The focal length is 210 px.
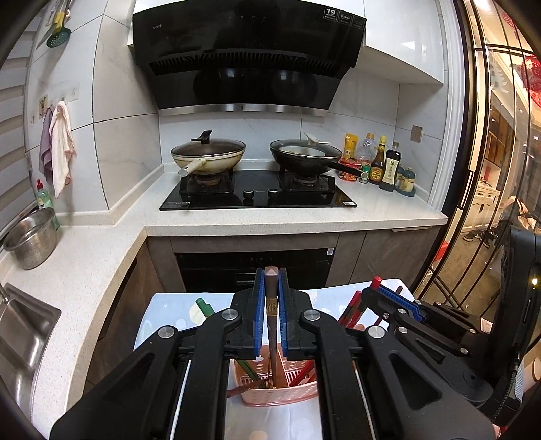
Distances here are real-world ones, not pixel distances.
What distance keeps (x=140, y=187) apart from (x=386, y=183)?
3.987 ft

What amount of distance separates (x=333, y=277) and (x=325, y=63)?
922mm

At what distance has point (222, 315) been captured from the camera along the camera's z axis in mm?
77

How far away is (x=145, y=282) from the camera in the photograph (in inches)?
23.14

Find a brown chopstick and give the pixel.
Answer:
[271, 325]

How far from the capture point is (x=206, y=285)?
77.4 centimetres

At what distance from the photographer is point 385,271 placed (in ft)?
2.920

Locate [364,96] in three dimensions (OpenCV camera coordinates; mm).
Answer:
(563, -741, 1000)

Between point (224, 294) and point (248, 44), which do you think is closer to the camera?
point (224, 294)

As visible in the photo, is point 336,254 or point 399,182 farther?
point 399,182

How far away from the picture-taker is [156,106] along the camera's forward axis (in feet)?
2.858

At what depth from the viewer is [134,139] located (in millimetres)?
699

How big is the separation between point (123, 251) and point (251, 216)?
0.418 meters

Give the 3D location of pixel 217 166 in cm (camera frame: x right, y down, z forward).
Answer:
(-20.2, -20.3, 75.4)

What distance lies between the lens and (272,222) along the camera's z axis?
65.7 centimetres

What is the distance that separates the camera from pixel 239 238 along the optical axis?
67.0 cm

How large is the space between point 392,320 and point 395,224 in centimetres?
72.8

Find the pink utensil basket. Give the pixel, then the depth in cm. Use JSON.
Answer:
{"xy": [281, 394], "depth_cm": 19.6}
